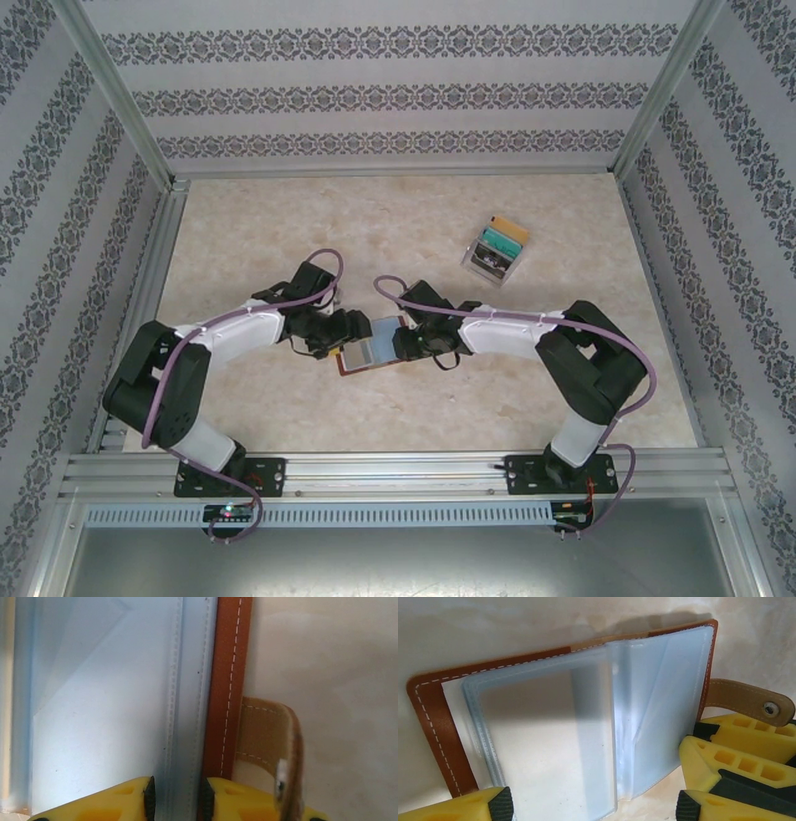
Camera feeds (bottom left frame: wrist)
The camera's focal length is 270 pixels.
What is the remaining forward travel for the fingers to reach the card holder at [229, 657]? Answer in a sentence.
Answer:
Looking down the gripper's axis, the fingertips are behind the card holder at [229, 657] by 0.011 metres.
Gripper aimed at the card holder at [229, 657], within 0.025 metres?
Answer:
no
